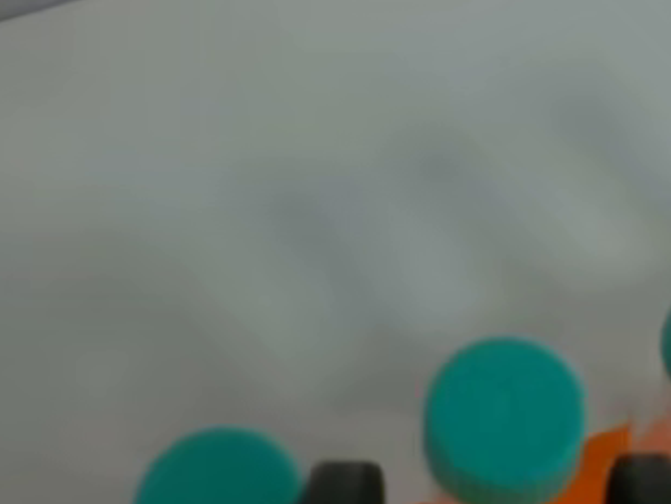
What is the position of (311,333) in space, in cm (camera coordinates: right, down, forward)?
(-0.6, 2.1, 33.8)

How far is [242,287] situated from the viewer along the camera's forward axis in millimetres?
346

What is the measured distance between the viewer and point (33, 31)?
15.70 inches

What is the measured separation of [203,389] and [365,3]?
135 millimetres

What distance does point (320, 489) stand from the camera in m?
0.11

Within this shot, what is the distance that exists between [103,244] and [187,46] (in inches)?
2.81

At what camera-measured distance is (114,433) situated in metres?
0.33

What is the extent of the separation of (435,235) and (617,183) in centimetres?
5.3

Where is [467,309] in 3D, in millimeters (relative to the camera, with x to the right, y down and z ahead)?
(34, 15, 338)

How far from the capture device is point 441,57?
38.5 cm

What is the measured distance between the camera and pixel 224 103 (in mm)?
381

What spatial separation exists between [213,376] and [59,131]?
9.2 cm

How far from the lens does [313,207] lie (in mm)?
359

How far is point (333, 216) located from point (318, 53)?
5.9 centimetres

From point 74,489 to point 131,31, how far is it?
145 millimetres

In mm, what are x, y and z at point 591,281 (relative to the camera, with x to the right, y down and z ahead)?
(67, 8, 339)

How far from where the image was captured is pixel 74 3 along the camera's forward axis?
1.333 feet

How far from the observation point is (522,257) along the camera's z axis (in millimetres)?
345
